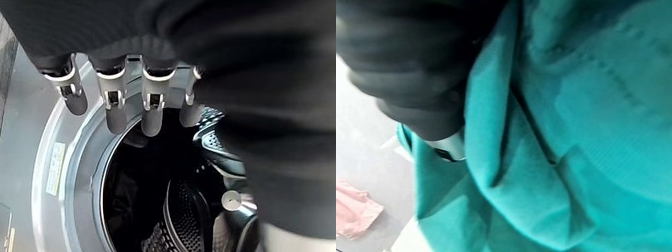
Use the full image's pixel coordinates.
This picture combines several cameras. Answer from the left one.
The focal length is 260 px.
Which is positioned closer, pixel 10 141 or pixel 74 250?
pixel 74 250

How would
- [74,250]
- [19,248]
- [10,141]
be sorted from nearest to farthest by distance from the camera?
[74,250] < [19,248] < [10,141]

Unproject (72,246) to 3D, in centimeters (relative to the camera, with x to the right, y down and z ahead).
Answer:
(-14.1, 17.8, 34.6)

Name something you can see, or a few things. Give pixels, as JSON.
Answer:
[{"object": "drum", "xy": [174, 227]}]

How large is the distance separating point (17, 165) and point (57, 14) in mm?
433

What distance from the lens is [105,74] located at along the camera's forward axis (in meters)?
0.14

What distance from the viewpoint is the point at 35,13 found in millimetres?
70

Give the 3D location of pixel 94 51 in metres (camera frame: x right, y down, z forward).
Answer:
(-0.023, -0.023, 0.081)

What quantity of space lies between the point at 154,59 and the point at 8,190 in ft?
1.47

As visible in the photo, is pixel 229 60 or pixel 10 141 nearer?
pixel 229 60

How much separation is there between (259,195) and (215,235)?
59.6cm

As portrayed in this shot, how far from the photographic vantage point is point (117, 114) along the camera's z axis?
0.17 m

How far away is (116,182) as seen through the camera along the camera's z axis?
42.5cm

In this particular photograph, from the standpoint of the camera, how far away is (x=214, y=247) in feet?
1.95

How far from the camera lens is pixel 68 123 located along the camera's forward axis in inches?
15.46

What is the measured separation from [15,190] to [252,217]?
0.49m

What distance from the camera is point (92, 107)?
381 mm

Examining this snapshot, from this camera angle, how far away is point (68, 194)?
37.0cm
